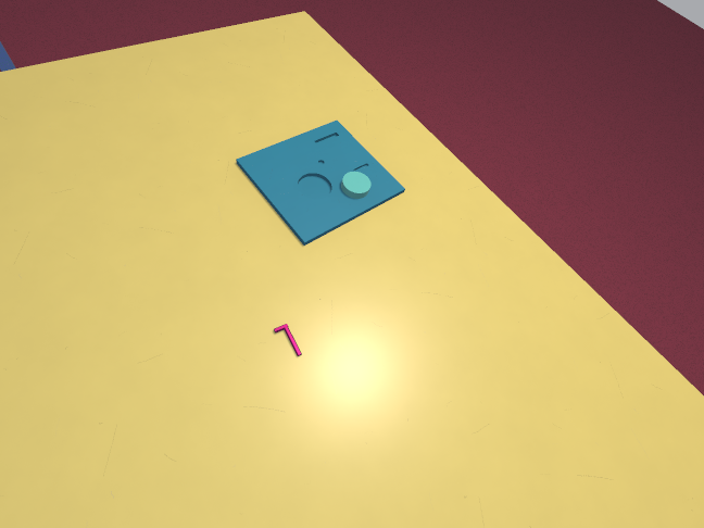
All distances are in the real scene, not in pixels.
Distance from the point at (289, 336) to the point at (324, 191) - 246 mm
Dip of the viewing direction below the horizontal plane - 56 deg
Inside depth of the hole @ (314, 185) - 7 mm
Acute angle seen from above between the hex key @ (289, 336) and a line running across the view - 60 deg
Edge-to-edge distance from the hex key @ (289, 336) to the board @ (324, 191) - 122 mm
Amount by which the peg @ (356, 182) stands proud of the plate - 12 mm
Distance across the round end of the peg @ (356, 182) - 45 mm
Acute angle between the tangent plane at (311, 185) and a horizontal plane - 0 deg
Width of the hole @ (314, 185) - 53 mm
